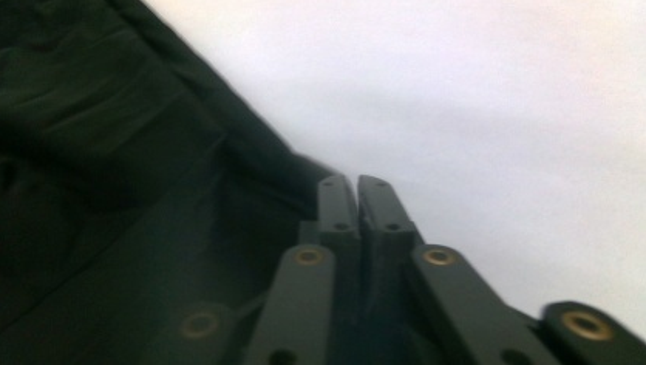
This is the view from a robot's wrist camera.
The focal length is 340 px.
Input: Could you check which is nearer to the camera, the spot at column 393, row 65 or the spot at column 506, row 163?
Output: the spot at column 506, row 163
Input: Could you check which is nearer to the camera, the spot at column 249, row 184 or the spot at column 215, row 65?
Output: the spot at column 249, row 184
Input: From the camera's point of view, is the spot at column 130, row 191 more than 0.074 meters away? Yes or no?
Output: yes
Input: Is the spot at column 561, row 62 out past 0.3 meters from the camera? Yes or no?
Output: no
Input: What's the depth to the spot at column 588, row 95 (metres)? A rough figure will do.
Output: 0.15 meters
